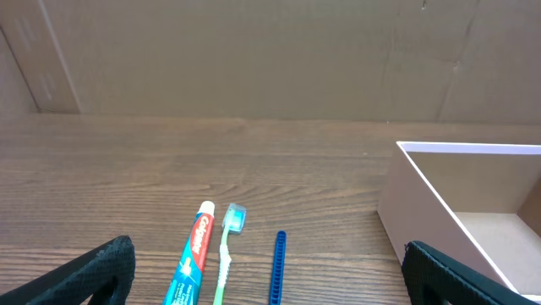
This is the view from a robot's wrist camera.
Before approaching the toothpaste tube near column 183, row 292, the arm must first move 7.8 cm left and 14.7 cm down.
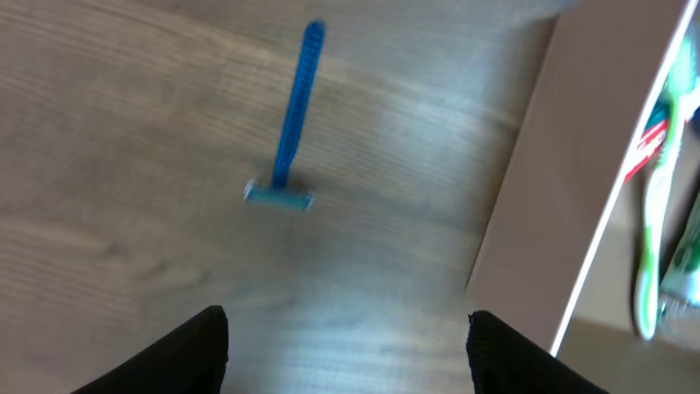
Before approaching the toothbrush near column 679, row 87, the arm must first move 17.3 cm right and 4.3 cm up.
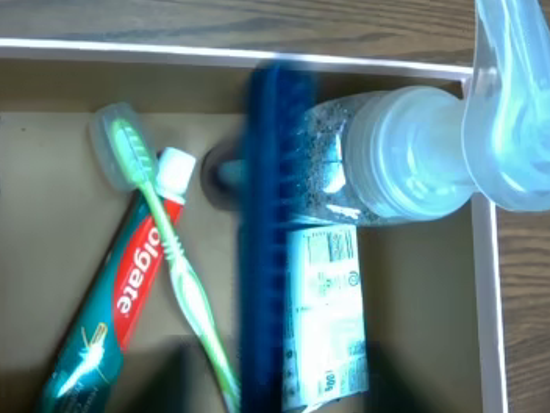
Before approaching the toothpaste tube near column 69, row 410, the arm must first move 8.7 cm left and 10.6 cm down.
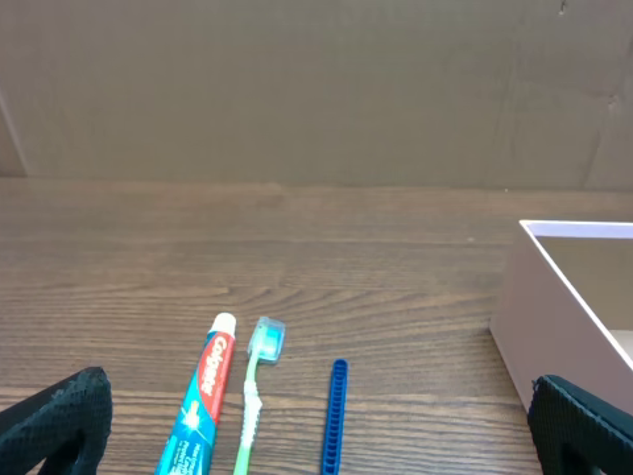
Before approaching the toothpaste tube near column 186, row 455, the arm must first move 7.8 cm left and 14.7 cm down.
